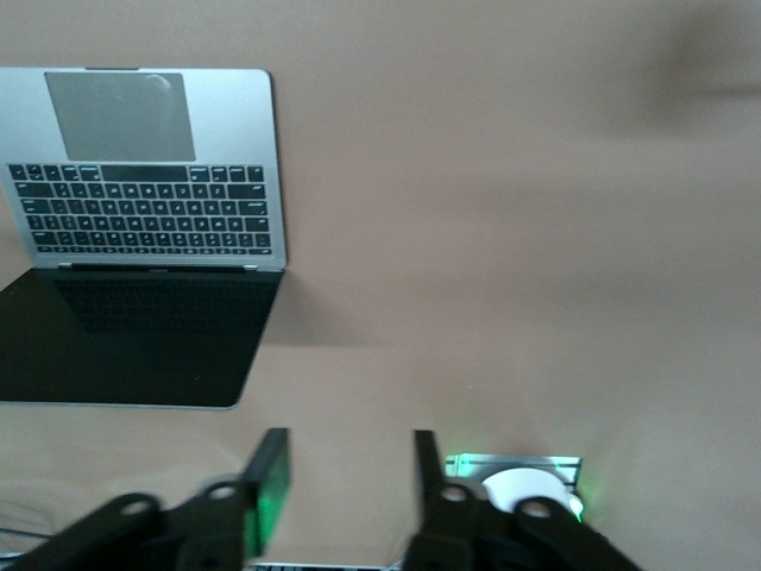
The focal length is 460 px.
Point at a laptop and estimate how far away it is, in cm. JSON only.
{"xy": [140, 183], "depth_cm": 49.1}
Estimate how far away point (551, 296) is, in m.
0.552
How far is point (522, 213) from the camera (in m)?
0.508
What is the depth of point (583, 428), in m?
0.641
